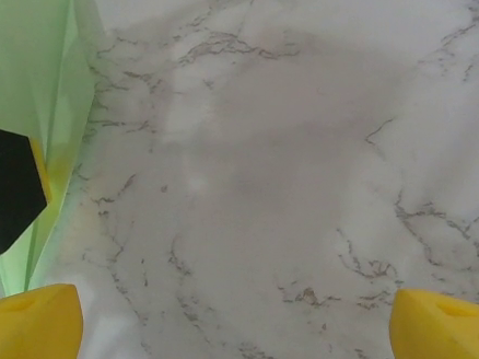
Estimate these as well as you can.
How far forward along the approach axis does the paper at column 41, row 82 sit relative to the gripper's fingertips, in cm? Digits only.
17.6
Say whether the paper at column 41, row 82 is left of the gripper.
Yes
